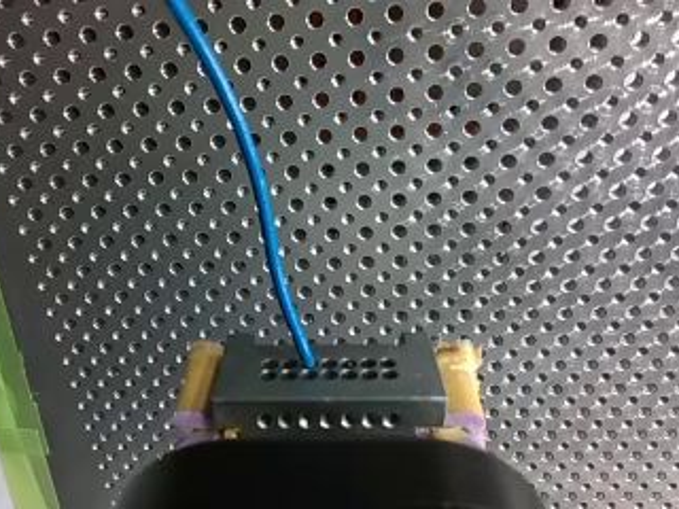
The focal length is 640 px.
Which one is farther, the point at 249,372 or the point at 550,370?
the point at 550,370

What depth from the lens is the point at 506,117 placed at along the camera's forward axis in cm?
34.5

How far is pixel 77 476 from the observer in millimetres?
491

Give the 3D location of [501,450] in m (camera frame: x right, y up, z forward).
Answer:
(0.115, -0.139, 0.453)

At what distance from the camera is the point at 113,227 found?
0.388 m

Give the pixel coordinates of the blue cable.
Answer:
[262, 191]

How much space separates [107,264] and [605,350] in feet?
1.052

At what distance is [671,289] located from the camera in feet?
1.271

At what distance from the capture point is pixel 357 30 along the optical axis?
329 millimetres

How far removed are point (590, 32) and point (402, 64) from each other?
0.093 meters

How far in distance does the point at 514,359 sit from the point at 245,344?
32.5 centimetres

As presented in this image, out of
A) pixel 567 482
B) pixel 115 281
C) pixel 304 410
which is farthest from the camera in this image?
pixel 567 482

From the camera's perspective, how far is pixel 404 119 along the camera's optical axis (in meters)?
0.349

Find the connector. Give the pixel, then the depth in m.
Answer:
(329,387), 0.111 m

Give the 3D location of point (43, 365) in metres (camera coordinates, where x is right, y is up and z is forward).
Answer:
(-0.207, -0.078, 0.441)

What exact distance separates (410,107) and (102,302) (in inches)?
9.14

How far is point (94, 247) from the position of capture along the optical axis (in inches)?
15.55

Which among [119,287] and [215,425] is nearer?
[215,425]

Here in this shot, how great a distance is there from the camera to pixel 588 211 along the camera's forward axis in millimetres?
367
